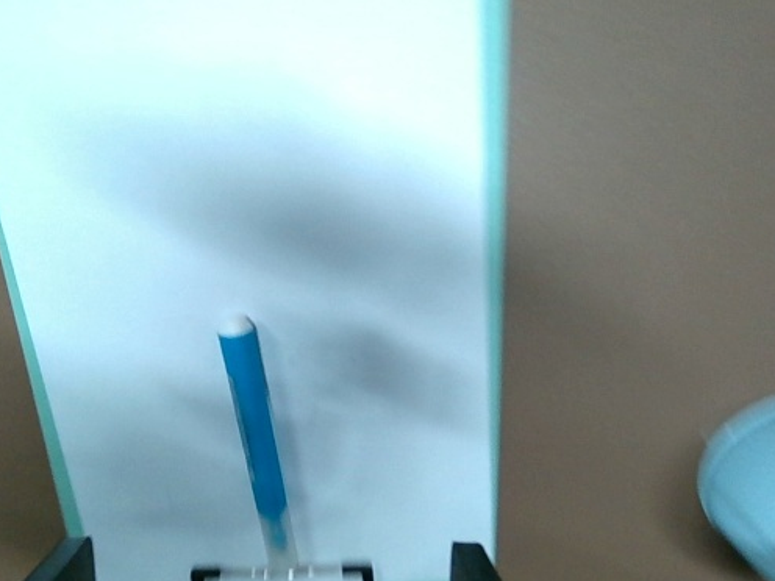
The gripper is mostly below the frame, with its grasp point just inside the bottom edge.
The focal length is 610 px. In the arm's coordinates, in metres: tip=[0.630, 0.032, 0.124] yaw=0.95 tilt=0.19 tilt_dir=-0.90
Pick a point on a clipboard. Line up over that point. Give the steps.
Clipboard: pixel (283, 196)
Spot straight below the gripper: (306, 384)
Gap right in the image ≈ -0.009 m
Gap up in the image ≈ 0.086 m
Image right, in the arm's axes = (cos(yaw), sin(yaw)) = (cos(0.95), sin(0.95)) = (0.582, 0.813)
Image up, in the arm's axes = (-sin(yaw), cos(yaw)) = (-0.813, 0.582)
Move = gap right × image right + gap up × image up = -0.009 × (0.582, 0.813) + 0.086 × (-0.813, 0.582) = (-0.075, 0.043) m
Target = tip + move = (0.630, 0.032) + (-0.075, 0.043) = (0.555, 0.075) m
Length of the move = √((-0.075)² + 0.043²) = 0.086 m
Already lined up (within 0.02 m)? 0.086 ≥ 0.02, so no
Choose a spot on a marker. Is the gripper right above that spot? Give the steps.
Marker: pixel (255, 428)
Spot straight below the gripper: (306, 384)
Gap right in the image ≈ -0.023 m
Gap up in the image ≈ -0.016 m
Image right, in the arm's axes = (cos(yaw), sin(yaw)) = (cos(0.95), sin(0.95)) = (0.582, 0.813)
Image up, in the arm's axes = (-sin(yaw), cos(yaw)) = (-0.813, 0.582)
Move = gap right × image right + gap up × image up = -0.023 × (0.582, 0.813) + (-0.016) × (-0.813, 0.582) = (0.000, -0.028) m
Target = tip + move = (0.630, 0.032) + (0.000, -0.028) = (0.630, 0.004) m
Length of the move = √(0.000² + (-0.028)²) = 0.028 m
Lined up (within 0.02 m)? 0.028 ≥ 0.02, so no
